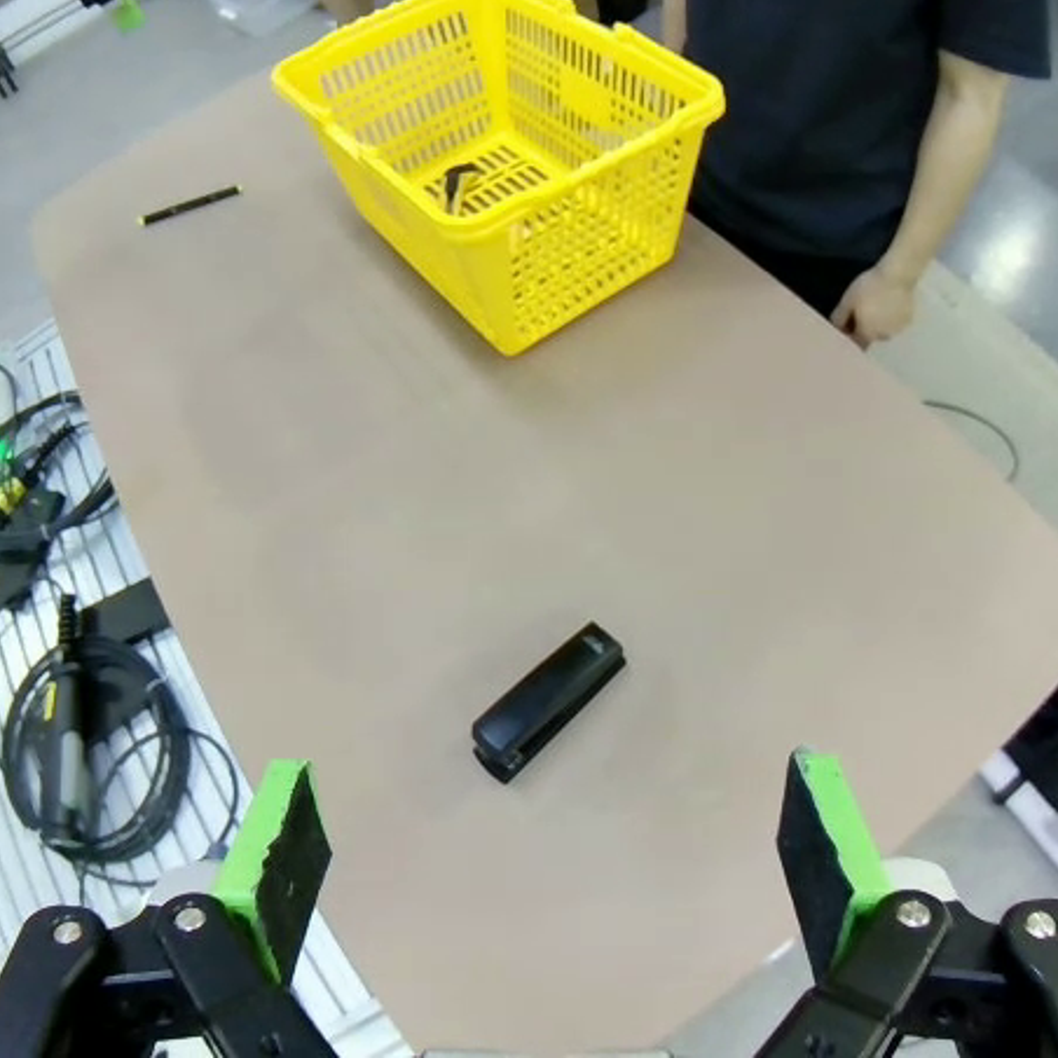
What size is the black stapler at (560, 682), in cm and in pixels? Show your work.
Physical size: about 11.8 cm
Edges: (480, 763), (609, 634)
Apparent size = sqrt((609 - 480)^2 + (763 - 634)^2) = 182 px
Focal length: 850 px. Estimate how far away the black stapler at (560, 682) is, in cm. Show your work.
Depth = focal length * physical size / apparent size = 850 * 11.8 / 182 = 55.1 cm
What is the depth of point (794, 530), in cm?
61.3
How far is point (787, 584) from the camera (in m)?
0.59
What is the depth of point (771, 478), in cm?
63.6
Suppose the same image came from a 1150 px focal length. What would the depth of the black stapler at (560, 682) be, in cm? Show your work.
Depth = focal length * physical size / apparent size = 1150 * 11.8 / 182 = 74.6 cm
